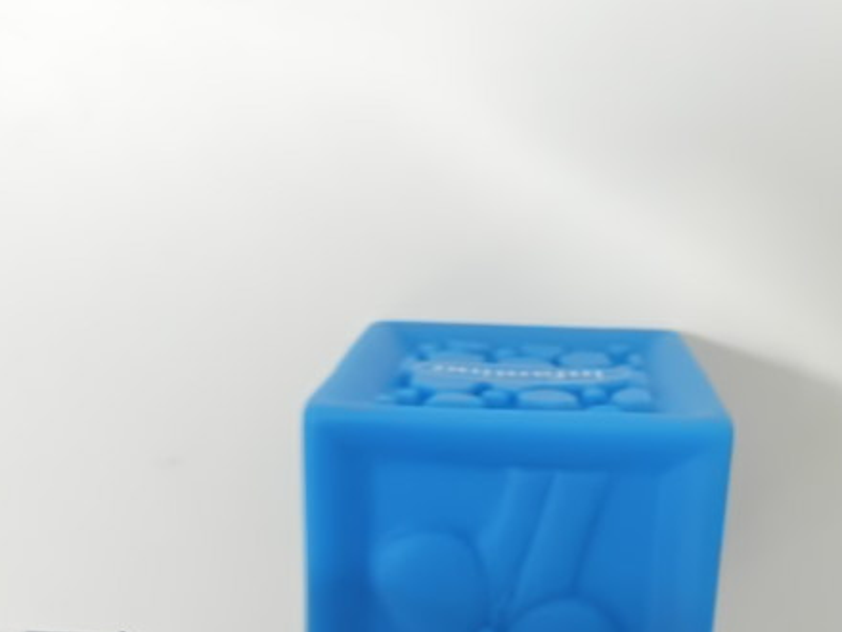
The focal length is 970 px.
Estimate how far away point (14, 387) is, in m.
0.169
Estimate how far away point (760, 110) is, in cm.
15.8
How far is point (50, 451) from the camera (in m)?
0.172
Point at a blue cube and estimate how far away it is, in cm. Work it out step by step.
Location: (517, 485)
Edge pixels: (308, 552), (717, 565)
Size in pixels = sqrt((717 - 308)^2 + (565 - 552)^2) = 409 px
Real size ≈ 5.3 cm
Depth = focal length * real size / size in pixels = 970 * 5.3 / 409 = 12.6 cm
